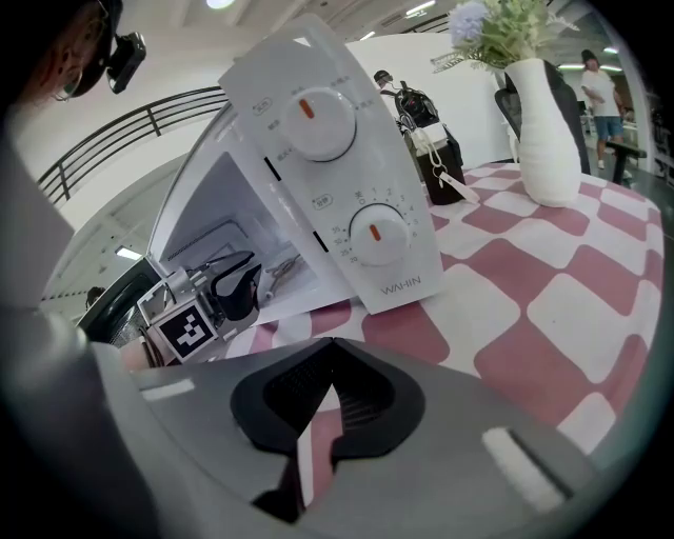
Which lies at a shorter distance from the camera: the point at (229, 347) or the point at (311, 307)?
That's the point at (311, 307).
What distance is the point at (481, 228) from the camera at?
Somewhere near 170 millimeters.
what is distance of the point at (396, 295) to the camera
Looks like 135 millimeters.
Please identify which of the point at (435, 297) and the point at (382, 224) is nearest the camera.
That's the point at (382, 224).
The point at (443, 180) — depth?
I'd estimate 237 millimeters.
